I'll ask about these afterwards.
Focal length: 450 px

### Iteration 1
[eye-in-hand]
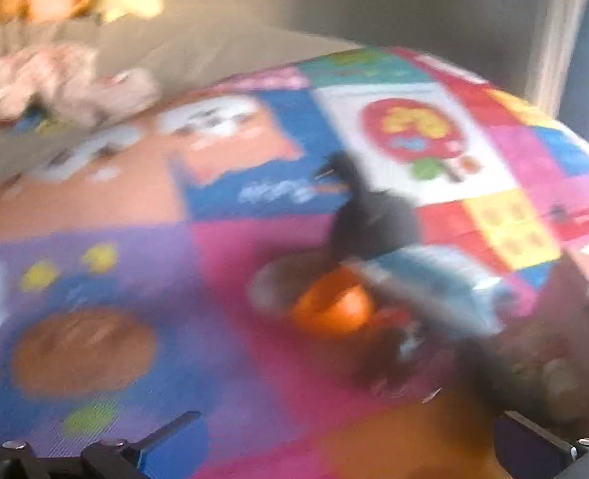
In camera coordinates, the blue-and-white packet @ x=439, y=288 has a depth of 257 millimetres.
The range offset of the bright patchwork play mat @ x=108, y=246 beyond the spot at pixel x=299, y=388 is 66 millimetres.
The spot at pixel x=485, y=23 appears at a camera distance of 1139 millimetres.
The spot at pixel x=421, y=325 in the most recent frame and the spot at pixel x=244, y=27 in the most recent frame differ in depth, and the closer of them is the spot at pixel x=421, y=325 in the most recent frame.

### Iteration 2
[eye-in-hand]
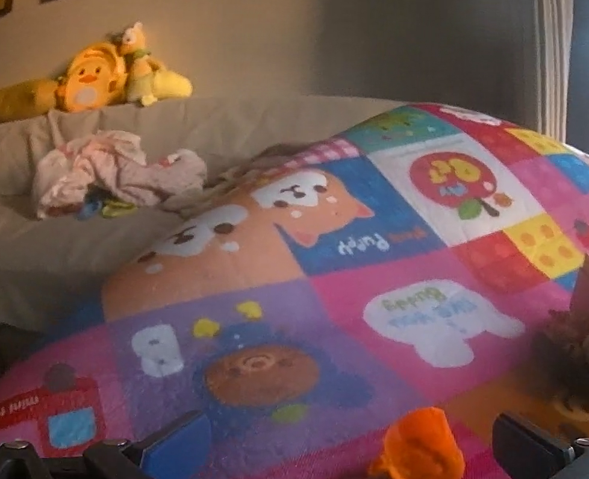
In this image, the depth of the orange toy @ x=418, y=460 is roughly 209 millimetres.
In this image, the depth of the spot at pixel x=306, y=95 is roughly 1337 millimetres.
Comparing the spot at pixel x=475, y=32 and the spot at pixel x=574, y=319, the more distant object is the spot at pixel x=475, y=32.

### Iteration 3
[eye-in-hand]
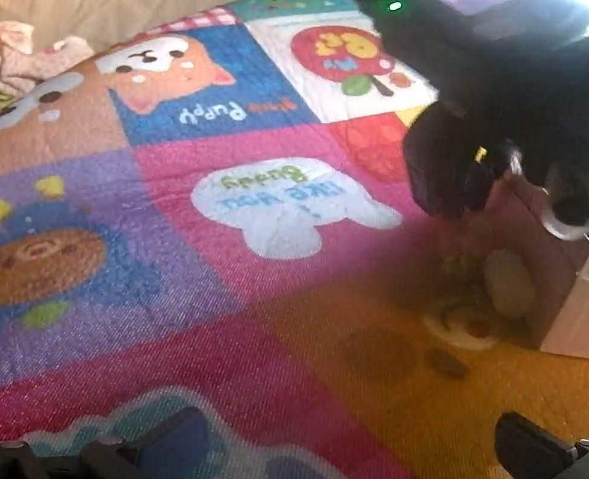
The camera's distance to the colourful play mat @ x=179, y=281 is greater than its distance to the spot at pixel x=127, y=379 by 64 millimetres.
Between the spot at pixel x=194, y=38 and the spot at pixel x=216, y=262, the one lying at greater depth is the spot at pixel x=194, y=38.
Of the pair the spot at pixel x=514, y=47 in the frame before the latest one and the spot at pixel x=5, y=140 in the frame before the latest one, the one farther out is the spot at pixel x=5, y=140 in the frame before the latest one.
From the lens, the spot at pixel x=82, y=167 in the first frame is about 336 millimetres away.
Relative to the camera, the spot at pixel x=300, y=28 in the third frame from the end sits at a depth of 1291 millimetres.
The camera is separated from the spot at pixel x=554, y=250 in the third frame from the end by 451 millimetres.
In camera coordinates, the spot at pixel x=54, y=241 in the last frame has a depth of 250 millimetres.
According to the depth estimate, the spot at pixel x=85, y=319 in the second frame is 367 millimetres from the camera.
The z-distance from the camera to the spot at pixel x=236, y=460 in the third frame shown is 142 millimetres.
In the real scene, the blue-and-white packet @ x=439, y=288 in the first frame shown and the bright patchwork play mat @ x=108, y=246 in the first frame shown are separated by 218 millimetres, point to point.
